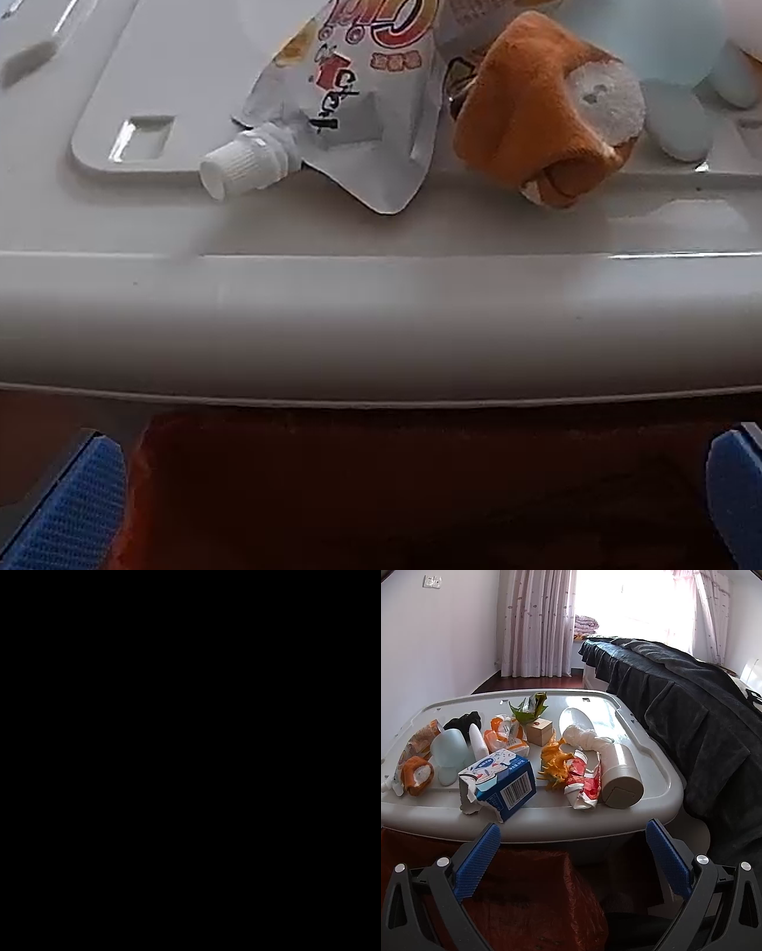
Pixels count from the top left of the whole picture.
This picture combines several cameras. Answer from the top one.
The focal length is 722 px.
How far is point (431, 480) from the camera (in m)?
0.245
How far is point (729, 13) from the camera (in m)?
0.256
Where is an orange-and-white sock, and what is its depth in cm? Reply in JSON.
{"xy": [550, 113], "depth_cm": 19.7}
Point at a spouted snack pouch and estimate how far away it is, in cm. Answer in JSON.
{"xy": [415, 32], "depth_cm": 21.6}
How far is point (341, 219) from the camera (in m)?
0.221
